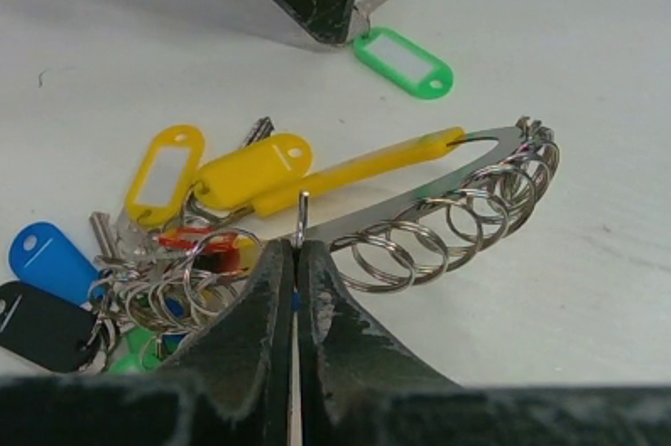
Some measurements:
(1) Scanning the photo from top to bottom, do you reach the black tag seen at [39, 326] after the yellow tag seen at [430, 146]?
Solution: yes
(2) Bucketing x into two bins where bin 0 is the left half, which does the blue tag seen at [48, 262] fall in, column 1 or column 0?
Solution: column 0
(3) If a gradient fades the image to black at its bottom edge, which of the black tag seen at [39, 326] or the yellow tag seen at [430, 146] would be dimmed more?
Solution: the black tag
(4) If this photo were printed mirror-reversed across a two-page spread, which page would the black tag seen at [39, 326] be on, right or left?
Solution: right
(5) If I exchange the positions of the yellow tag seen at [430, 146] and the blue tag seen at [48, 262], which way does the blue tag seen at [48, 262] travel in this photo, left or right?
Solution: right
